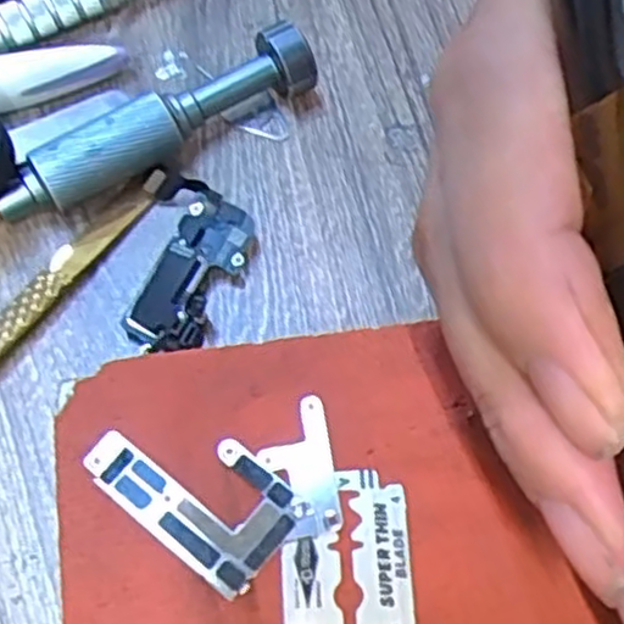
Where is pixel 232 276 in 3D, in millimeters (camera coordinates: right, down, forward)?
(-19, -9, 217)

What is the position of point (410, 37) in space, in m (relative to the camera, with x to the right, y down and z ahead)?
(0.027, -0.074, 0.245)

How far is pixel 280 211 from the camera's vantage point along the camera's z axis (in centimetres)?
22.5

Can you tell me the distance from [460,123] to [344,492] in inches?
2.72

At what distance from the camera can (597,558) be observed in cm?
11.8

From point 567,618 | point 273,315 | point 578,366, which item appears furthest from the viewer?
point 273,315

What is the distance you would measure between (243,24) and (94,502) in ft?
0.476

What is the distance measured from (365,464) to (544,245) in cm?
6.3

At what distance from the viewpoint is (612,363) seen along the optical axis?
10.9cm

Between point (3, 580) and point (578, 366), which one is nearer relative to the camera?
point (578, 366)

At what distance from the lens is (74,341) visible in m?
0.213

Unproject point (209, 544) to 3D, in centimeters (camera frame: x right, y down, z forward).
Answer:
(-1.8, 4.0, 15.3)

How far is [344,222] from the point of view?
0.224 metres

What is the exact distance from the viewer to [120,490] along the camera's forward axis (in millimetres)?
158

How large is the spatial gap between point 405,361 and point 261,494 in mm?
36

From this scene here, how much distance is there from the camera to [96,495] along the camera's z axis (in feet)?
0.515

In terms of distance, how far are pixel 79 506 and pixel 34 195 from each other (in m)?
0.089

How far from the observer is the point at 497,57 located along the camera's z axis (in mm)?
117

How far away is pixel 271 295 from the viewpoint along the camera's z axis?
0.217m

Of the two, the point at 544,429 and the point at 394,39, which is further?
the point at 394,39

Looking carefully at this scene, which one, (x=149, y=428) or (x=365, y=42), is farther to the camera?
(x=365, y=42)

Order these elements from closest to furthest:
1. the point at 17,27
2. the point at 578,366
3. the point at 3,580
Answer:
the point at 578,366 → the point at 3,580 → the point at 17,27
